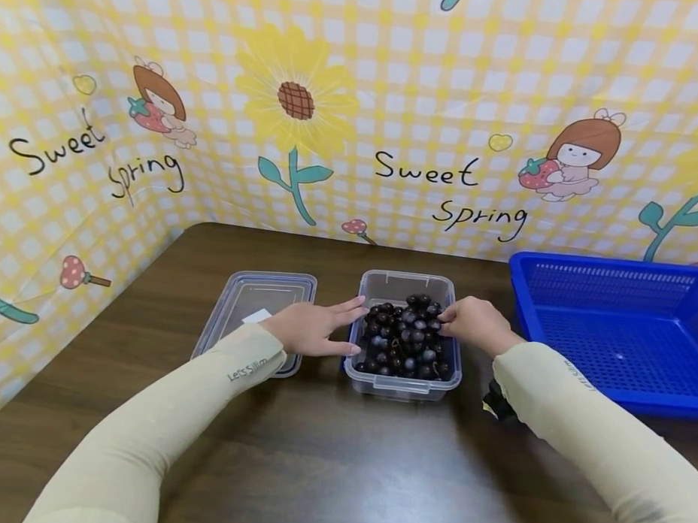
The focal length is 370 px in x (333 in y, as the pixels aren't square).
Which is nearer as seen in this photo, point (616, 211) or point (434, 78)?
point (434, 78)

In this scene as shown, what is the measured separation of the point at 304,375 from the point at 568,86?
20.98 inches

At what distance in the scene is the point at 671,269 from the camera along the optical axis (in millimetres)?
566

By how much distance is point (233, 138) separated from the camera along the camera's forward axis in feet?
1.964

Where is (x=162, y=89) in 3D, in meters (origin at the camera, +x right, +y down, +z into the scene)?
(-0.270, -0.278, 0.557)

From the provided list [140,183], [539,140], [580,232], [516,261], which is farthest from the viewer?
[140,183]

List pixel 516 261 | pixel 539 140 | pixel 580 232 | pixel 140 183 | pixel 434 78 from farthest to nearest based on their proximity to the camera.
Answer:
pixel 140 183 → pixel 580 232 → pixel 516 261 → pixel 539 140 → pixel 434 78

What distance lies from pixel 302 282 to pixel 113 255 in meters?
0.305

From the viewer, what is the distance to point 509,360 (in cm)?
34.8

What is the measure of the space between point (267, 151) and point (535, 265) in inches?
18.91

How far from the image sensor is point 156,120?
63.3 cm

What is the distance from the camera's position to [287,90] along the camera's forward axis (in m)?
0.518

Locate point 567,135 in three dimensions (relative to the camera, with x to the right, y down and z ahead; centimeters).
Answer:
(30.2, -19.3, 48.7)

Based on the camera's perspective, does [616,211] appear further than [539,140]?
Yes

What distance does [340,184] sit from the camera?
0.612 meters

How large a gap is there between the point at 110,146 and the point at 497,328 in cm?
64.5

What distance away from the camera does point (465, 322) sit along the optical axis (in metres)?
0.417

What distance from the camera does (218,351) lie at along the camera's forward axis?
38.8 centimetres

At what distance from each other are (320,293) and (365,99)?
1.117 ft

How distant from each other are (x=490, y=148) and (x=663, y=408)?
402mm

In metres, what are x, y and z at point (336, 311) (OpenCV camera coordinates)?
(-0.016, 0.074, 0.488)

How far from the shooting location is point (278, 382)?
0.498 meters
